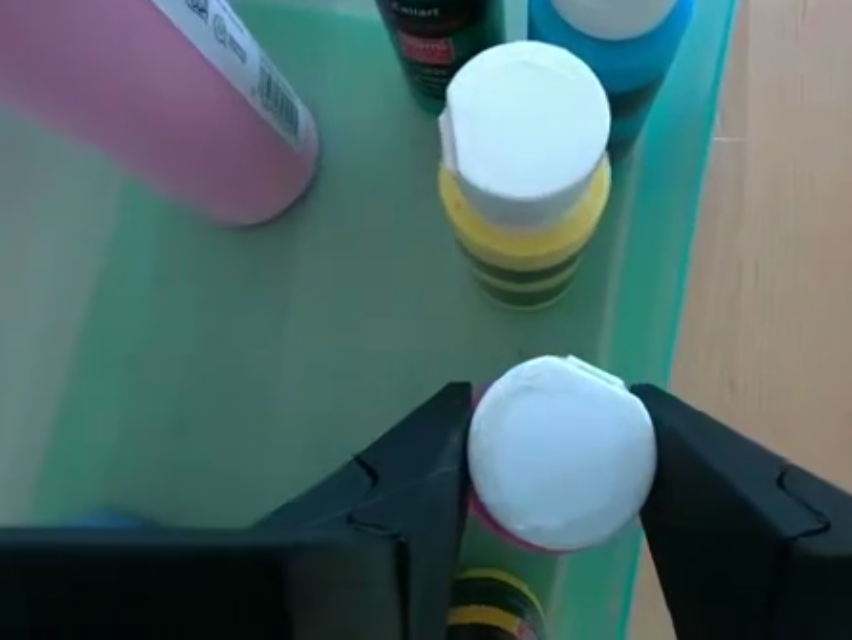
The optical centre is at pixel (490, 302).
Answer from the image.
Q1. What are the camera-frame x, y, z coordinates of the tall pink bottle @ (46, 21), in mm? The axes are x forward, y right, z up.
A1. (99, -72, 45)

